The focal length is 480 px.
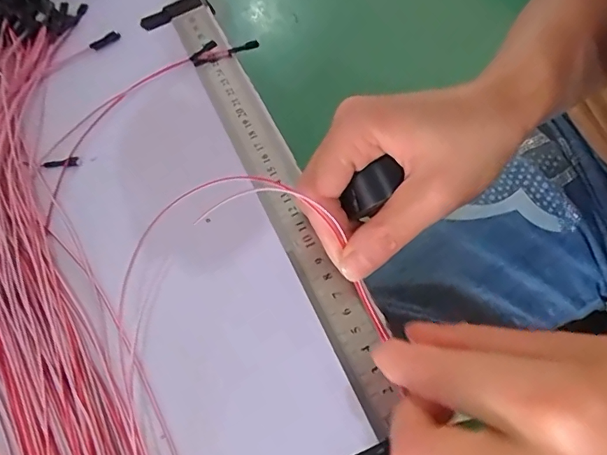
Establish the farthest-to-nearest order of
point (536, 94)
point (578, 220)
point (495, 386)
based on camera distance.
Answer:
point (578, 220)
point (536, 94)
point (495, 386)

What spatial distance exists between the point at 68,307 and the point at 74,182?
8.1 centimetres

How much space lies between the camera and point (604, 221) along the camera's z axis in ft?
1.210

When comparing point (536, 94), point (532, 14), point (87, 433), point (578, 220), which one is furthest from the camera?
point (578, 220)

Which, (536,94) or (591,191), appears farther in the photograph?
(591,191)

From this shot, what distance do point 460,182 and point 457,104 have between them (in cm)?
3.7

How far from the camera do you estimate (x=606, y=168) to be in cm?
36.4

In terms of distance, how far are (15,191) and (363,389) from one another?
0.686 ft

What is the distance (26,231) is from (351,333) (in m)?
0.175

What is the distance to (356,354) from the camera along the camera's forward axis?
217 millimetres

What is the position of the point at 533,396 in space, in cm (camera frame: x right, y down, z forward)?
(6.4, 4.7, 13.5)

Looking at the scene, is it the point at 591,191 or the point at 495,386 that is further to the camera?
the point at 591,191

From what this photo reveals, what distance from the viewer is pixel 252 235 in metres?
0.241

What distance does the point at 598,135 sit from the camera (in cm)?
35.1

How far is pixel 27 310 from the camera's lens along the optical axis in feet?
0.754

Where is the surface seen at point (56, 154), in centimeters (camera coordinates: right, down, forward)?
(-14.5, -4.3, 27.8)

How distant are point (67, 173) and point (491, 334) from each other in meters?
0.240

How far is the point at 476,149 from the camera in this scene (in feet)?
0.690

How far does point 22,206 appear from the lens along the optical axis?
254mm

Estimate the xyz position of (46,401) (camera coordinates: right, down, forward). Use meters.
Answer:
(-0.113, 0.076, 0.209)

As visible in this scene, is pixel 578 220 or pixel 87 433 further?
pixel 578 220

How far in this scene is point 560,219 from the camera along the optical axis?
1.224 ft

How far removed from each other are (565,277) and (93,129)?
357 millimetres
